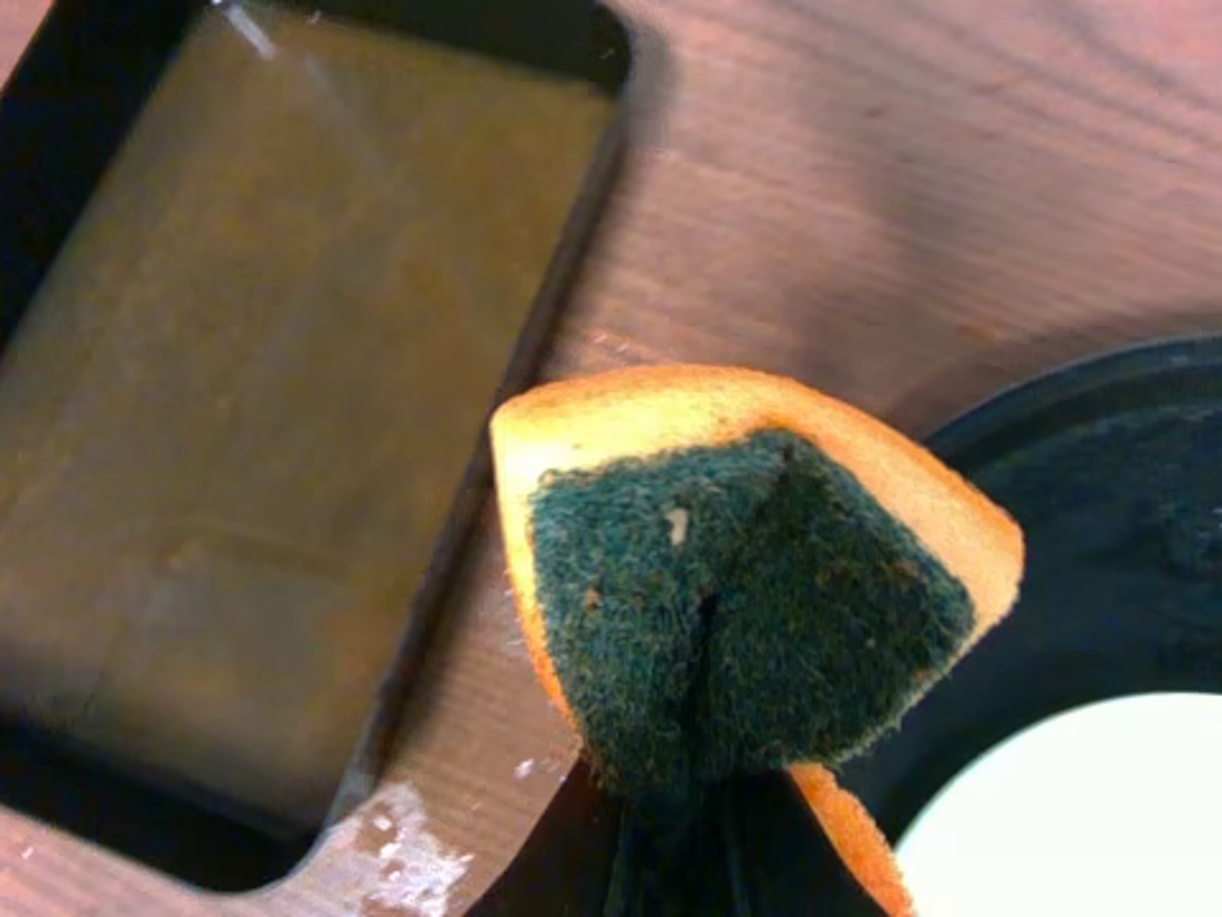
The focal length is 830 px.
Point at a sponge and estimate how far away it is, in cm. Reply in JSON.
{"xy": [767, 564], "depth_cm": 7.7}
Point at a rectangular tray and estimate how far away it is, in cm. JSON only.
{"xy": [202, 334], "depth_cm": 27.1}
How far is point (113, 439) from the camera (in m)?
0.264
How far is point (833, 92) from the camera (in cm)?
28.5
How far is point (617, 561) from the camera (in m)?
0.074
